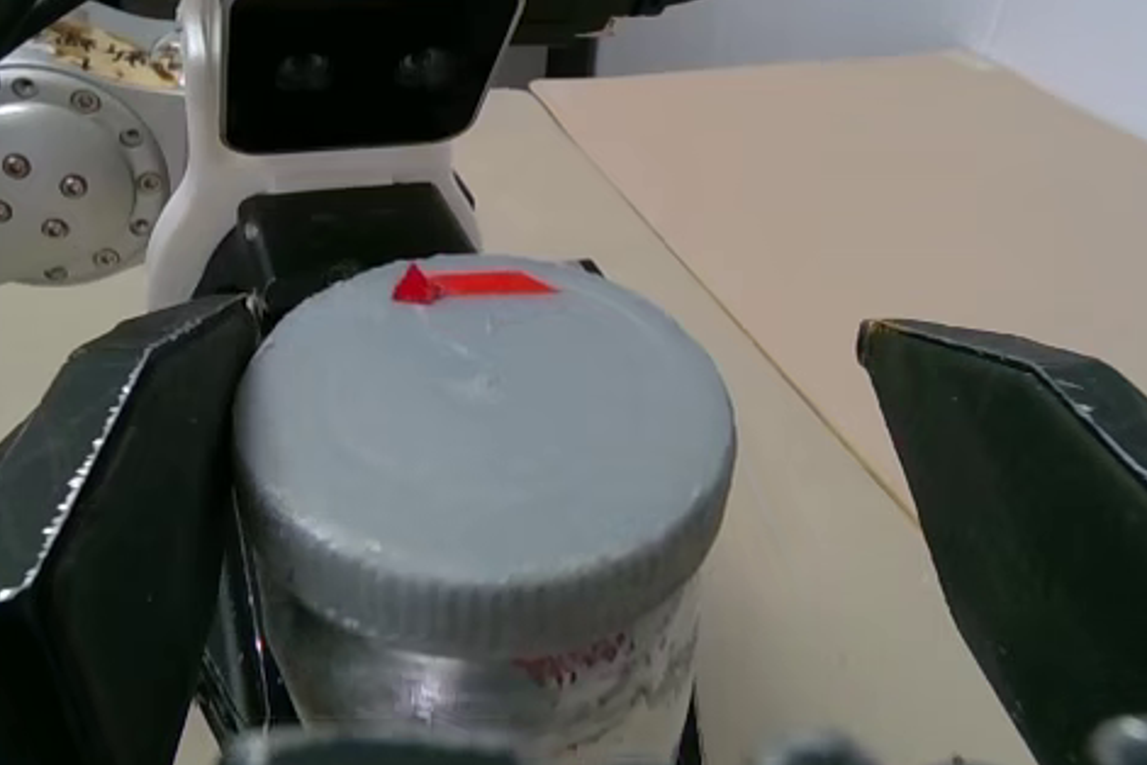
**Question:** What width must the gripper clear to close on the grey lid?
[A] 21 millimeters
[B] 42 millimeters
**Answer:** B

**Question:** I want to know how far the grey lid is from the camera.
[A] 79 millimeters
[B] 39 millimeters
**Answer:** A

